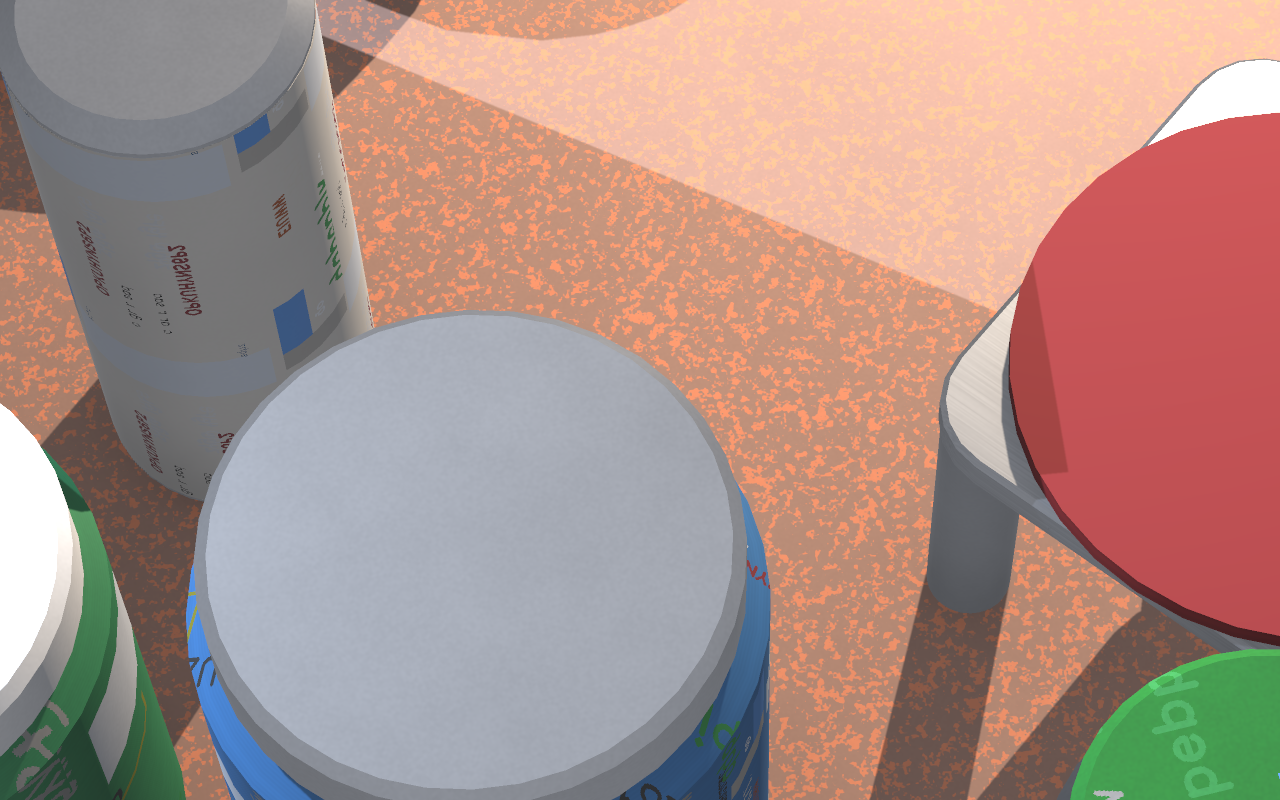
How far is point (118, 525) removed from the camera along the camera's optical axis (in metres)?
0.719

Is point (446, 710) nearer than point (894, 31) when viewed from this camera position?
Yes

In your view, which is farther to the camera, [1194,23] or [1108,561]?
[1194,23]

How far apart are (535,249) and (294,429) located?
197 millimetres

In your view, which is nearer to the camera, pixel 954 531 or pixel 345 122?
pixel 954 531

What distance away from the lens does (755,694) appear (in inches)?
21.91

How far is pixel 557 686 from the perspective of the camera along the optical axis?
53.4 cm

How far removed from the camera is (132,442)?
0.711 m

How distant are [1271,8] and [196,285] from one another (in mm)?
249

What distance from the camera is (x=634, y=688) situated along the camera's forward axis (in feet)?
1.749

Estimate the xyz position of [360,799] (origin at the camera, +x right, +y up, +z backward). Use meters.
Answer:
(-0.040, -0.057, -0.532)

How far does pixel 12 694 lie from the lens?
57.5 cm

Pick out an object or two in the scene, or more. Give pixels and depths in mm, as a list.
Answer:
- can (189, 206): 620 mm

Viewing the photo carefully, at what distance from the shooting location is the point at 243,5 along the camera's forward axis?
0.614m

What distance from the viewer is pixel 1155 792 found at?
55.2cm

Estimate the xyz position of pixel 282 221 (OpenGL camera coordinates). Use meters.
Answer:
(-0.061, 0.030, -0.638)

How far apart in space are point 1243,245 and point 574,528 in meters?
0.169

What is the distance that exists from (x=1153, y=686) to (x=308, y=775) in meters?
0.127
